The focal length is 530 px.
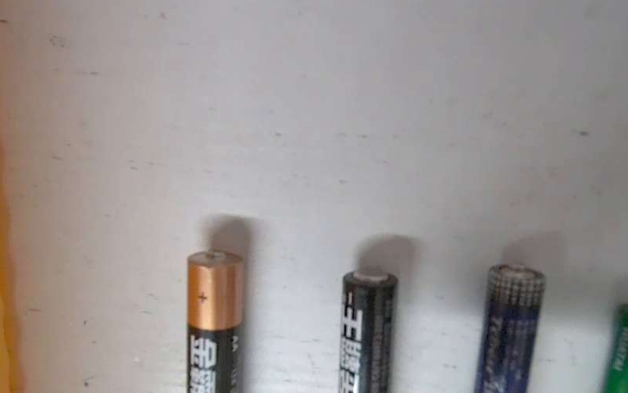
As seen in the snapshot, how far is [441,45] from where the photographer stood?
12.6 cm

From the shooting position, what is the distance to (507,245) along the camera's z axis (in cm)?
12.7

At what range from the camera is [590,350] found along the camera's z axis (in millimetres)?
125

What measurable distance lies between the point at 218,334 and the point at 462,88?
0.265 ft

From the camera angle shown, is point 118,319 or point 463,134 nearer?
point 463,134

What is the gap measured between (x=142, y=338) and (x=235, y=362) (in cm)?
3.1

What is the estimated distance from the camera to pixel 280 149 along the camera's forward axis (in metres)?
0.135

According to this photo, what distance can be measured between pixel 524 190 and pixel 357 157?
41 millimetres

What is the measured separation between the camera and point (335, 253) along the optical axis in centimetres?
13.5

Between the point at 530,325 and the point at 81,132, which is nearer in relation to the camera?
the point at 530,325

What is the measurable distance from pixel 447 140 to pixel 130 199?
0.083 meters

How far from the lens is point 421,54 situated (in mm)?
127

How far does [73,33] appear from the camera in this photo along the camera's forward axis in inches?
5.61

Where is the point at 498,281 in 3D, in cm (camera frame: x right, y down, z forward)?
(4.4, 1.9, 11.9)

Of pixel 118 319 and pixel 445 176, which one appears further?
pixel 118 319

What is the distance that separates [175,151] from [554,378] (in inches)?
4.42

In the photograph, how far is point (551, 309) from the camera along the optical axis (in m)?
0.126

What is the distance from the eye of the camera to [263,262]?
0.458 ft

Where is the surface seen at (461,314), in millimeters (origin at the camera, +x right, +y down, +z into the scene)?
(38, 29, 131)

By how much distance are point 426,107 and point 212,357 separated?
78 mm

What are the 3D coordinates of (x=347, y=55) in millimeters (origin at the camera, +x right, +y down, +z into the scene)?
(9, -30, 130)
